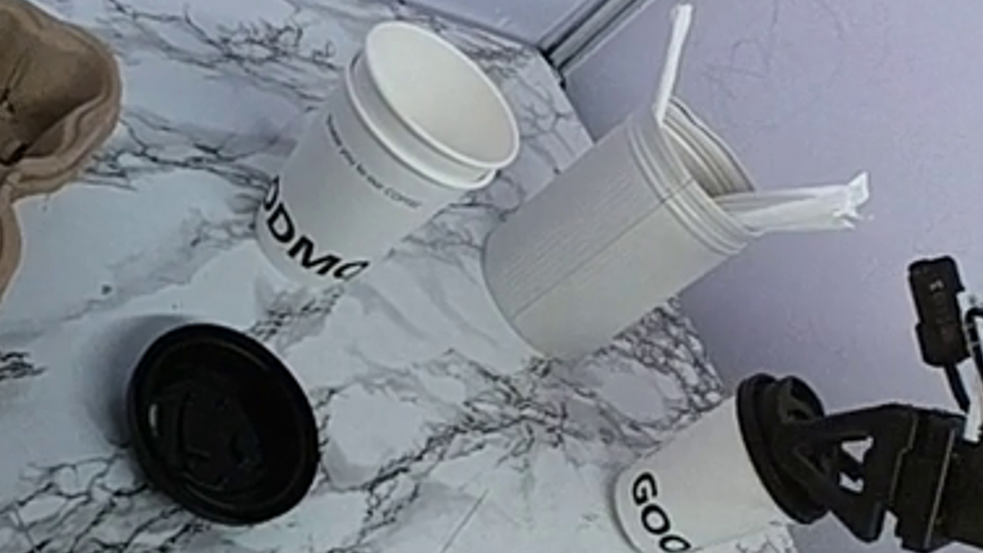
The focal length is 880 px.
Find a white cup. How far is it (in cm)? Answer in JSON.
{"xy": [415, 129], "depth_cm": 35.9}
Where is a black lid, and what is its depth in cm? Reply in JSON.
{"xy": [225, 431], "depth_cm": 38.7}
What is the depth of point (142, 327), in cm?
38.7
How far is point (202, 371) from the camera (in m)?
0.382
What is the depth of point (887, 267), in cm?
64.3
